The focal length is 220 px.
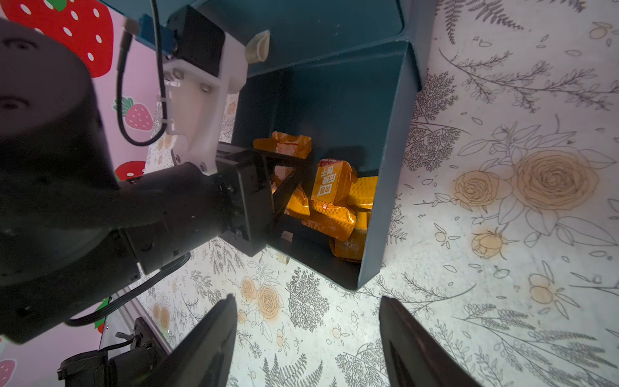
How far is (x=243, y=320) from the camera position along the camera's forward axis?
30.4 centimetres

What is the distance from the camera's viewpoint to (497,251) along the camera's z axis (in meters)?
0.16

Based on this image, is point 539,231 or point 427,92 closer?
point 539,231

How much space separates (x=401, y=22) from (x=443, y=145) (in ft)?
0.34

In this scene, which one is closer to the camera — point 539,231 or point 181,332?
point 539,231

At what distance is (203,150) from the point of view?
139 millimetres

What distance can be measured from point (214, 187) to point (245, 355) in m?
0.26

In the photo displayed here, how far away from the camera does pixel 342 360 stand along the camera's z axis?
217 mm

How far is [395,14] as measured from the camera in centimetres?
12.3

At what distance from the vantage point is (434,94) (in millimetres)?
195

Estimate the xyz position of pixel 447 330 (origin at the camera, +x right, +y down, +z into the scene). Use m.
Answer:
(0.113, 0.103, 0.172)

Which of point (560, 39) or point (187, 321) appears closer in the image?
point (560, 39)

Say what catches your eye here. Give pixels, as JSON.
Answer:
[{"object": "drawer", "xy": [391, 150]}]

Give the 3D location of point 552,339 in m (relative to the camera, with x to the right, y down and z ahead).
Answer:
(0.160, 0.090, 0.140)

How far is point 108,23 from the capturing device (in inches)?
20.49

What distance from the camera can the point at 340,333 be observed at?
22.2 centimetres

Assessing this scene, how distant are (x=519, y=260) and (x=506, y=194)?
44mm

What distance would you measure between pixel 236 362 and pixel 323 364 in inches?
5.73
